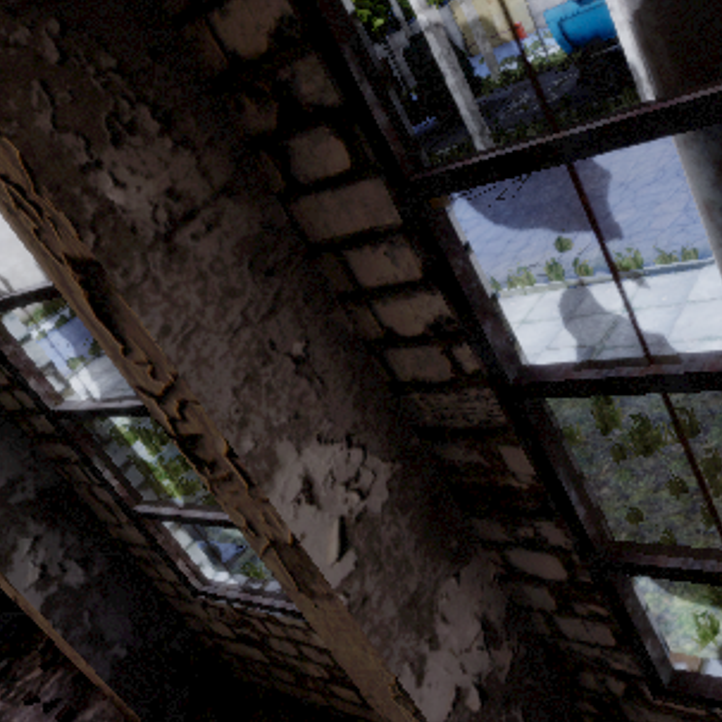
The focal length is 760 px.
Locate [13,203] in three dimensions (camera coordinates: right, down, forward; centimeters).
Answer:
(-118, -57, 290)

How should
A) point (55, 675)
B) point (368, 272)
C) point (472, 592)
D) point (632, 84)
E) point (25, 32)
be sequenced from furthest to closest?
1. point (632, 84)
2. point (55, 675)
3. point (472, 592)
4. point (368, 272)
5. point (25, 32)

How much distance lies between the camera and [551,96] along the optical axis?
1089 inches

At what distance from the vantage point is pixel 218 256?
3113mm

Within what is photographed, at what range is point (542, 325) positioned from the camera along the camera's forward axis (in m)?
12.3

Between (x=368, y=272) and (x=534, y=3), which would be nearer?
(x=368, y=272)

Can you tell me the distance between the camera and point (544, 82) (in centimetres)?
3084

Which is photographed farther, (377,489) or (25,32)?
(377,489)

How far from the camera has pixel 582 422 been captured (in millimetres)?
9510

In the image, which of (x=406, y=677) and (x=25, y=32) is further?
(x=406, y=677)

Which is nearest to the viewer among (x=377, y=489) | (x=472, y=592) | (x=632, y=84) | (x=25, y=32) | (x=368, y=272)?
(x=25, y=32)

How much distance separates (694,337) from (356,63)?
8422mm

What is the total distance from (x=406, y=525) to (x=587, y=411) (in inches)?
258

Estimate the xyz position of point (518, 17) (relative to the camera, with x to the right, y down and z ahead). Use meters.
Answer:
(10.56, -22.85, 48.09)

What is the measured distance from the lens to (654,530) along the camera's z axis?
7.40 m

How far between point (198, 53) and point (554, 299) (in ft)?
35.0

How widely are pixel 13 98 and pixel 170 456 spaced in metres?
13.6

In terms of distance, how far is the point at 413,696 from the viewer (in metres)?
3.68

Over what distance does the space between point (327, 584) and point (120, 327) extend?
137 centimetres

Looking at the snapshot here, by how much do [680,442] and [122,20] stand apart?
728 cm

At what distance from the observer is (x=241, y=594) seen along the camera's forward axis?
6.85 meters

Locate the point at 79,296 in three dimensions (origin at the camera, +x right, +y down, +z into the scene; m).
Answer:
(-1.00, -0.25, 3.05)

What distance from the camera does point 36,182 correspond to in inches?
107
